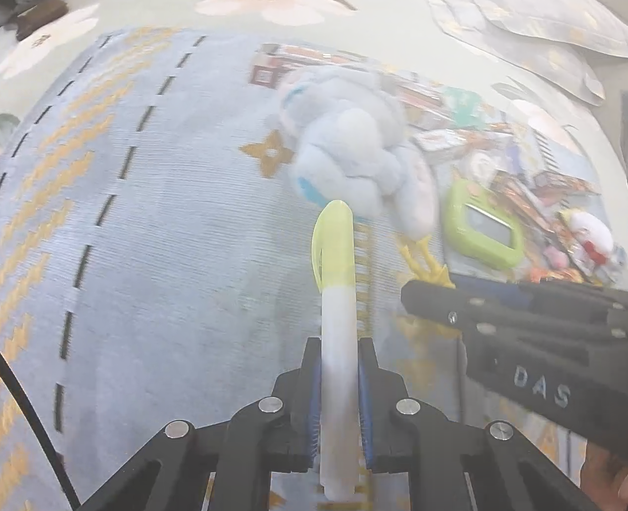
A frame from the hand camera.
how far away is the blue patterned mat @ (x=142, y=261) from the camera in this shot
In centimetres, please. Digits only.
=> 14.4
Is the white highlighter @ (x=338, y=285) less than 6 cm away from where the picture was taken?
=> No.
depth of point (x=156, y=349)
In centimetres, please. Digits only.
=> 12.9
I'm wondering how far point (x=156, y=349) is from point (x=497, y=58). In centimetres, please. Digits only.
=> 65.2
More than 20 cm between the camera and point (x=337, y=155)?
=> No.
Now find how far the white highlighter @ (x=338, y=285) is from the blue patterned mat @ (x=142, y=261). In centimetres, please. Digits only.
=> 10.7
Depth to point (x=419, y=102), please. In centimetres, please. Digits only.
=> 22.1
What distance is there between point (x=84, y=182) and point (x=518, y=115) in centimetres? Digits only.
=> 47.3
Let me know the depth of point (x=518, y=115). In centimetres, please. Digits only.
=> 31.2
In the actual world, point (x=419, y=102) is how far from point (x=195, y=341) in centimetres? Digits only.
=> 23.8
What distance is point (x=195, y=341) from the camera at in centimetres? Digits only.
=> 13.5
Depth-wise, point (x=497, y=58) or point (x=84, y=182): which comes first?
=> point (x=84, y=182)
